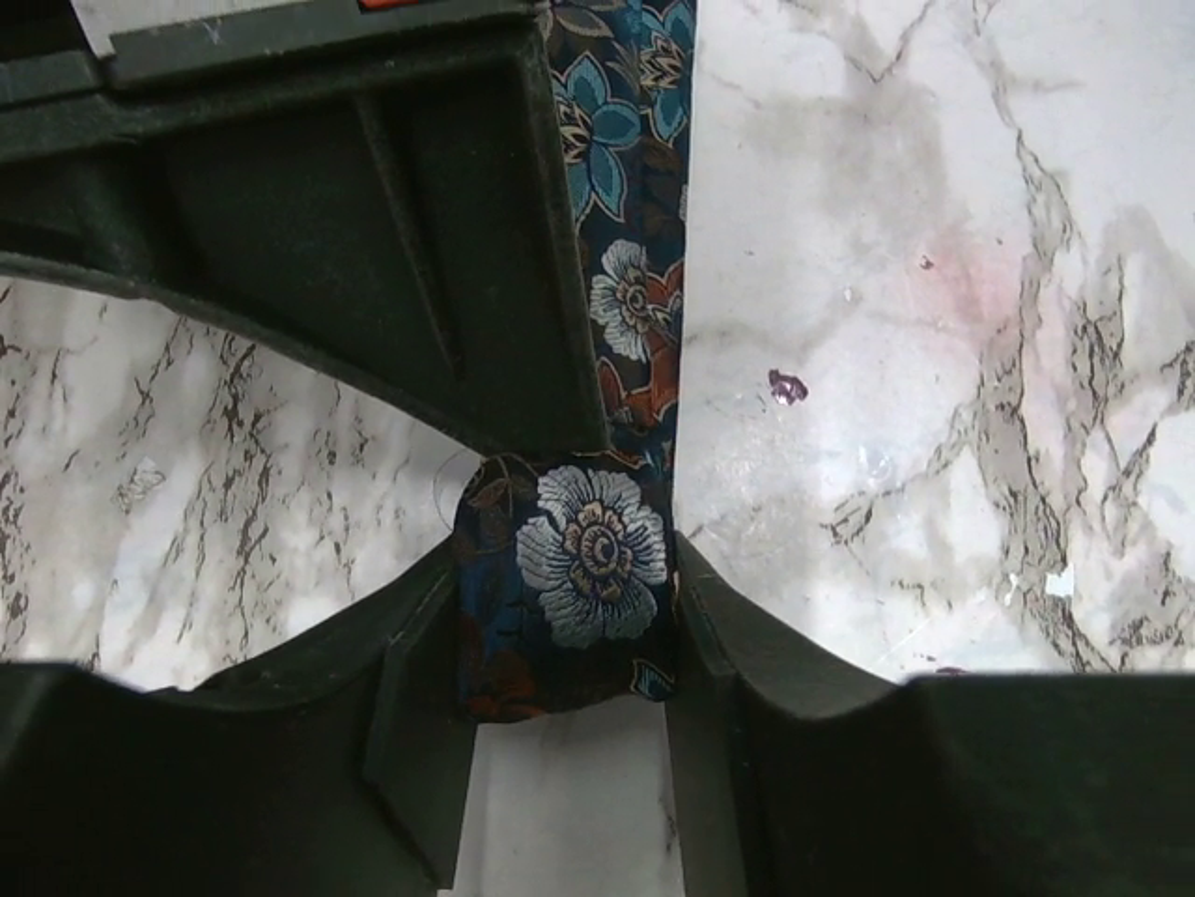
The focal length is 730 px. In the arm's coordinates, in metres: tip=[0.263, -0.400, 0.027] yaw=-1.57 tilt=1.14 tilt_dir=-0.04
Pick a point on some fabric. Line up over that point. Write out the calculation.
Fabric: pixel (566, 546)
Spot straight below the gripper: (571, 549)
Offset right in the picture ≈ -0.002 m
Offset up in the picture ≈ -0.006 m
Picture right, in the arm's axes = (cos(yaw), sin(yaw)) = (cos(-1.57), sin(-1.57)) = (0.001, -1.000)
Picture up, in the arm's axes = (-sin(yaw), cos(yaw)) = (1.000, 0.001)
Move = offset right × picture right + offset up × picture up = -0.002 × (0.001, -1.000) + (-0.006) × (1.000, 0.001) = (-0.006, 0.002) m
Goal = tip + move = (0.263, -0.400) + (-0.006, 0.002) = (0.257, -0.398) m
Length of the move = √((-0.006)² + 0.002²) = 0.006 m
Lined up before the move (within 0.02 m)? 0.006 < 0.02, so yes
